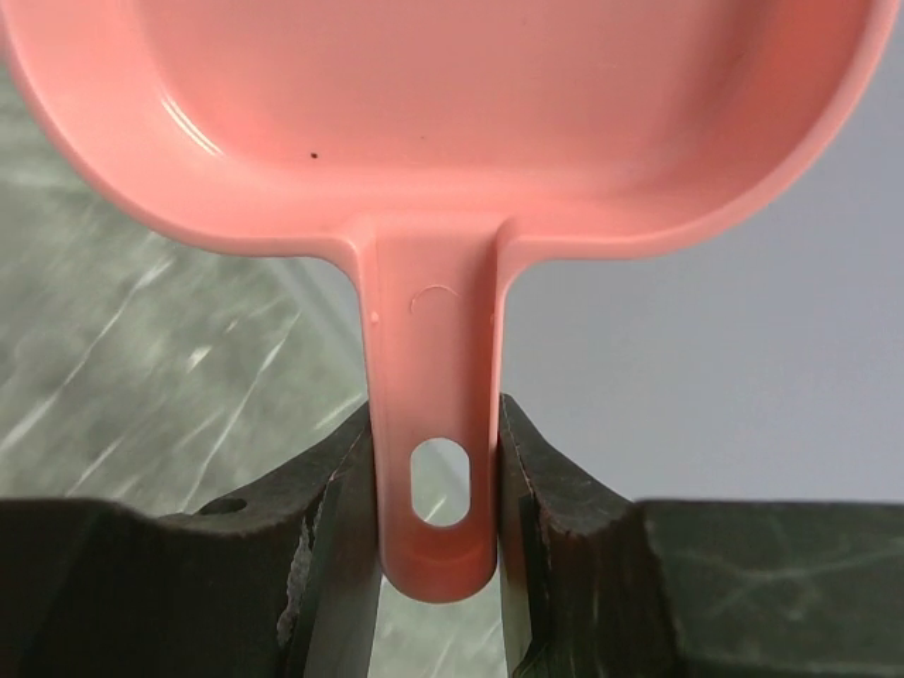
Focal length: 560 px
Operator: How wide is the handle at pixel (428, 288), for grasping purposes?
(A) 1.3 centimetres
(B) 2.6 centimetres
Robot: (B) 2.6 centimetres
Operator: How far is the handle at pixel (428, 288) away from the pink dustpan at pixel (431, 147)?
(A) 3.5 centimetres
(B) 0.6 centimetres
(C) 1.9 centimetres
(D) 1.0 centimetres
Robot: (A) 3.5 centimetres
